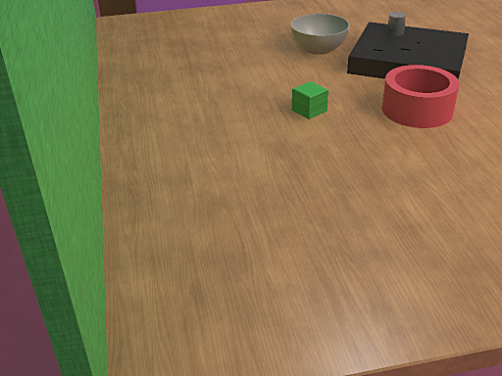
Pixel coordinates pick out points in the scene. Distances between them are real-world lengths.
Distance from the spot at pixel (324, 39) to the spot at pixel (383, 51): 3.9 in
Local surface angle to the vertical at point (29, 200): 0°
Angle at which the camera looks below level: 36°
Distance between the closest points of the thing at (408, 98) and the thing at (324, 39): 6.1 in
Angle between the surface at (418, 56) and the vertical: 90°
